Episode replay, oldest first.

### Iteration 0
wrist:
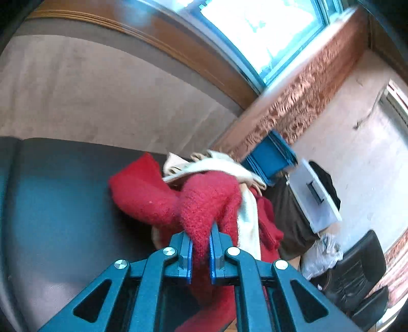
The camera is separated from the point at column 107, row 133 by 539 millimeters.
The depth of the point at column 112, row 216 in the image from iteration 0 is 285 millimeters.
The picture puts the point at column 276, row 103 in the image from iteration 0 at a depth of 650 millimeters.

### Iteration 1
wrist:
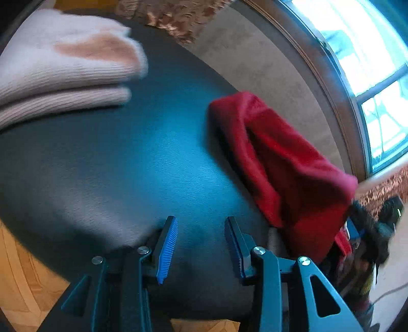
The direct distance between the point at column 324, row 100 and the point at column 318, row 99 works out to 41 millimeters.
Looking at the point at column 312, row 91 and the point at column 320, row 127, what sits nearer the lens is the point at column 312, row 91.
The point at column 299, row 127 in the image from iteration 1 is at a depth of 679 millimeters.
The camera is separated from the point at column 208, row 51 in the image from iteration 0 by 468 millimeters.

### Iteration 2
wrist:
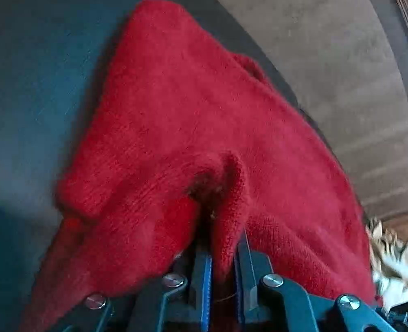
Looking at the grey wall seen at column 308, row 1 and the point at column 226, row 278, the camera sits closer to the point at column 226, row 278.
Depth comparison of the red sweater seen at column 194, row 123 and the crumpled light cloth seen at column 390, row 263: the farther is the crumpled light cloth.
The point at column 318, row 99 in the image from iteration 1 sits 541 millimeters from the camera.
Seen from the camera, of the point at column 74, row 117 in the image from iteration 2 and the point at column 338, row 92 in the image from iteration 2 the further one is the point at column 338, row 92 in the image from iteration 2.
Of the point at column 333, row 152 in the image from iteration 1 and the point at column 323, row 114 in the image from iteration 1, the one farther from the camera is the point at column 333, row 152 in the image from iteration 1.
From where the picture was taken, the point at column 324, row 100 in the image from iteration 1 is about 531 millimeters away.
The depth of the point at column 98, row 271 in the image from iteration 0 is 191 millimeters.
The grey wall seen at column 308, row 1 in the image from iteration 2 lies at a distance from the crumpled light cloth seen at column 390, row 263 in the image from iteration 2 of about 650 millimeters.
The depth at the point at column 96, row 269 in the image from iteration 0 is 192 millimeters.
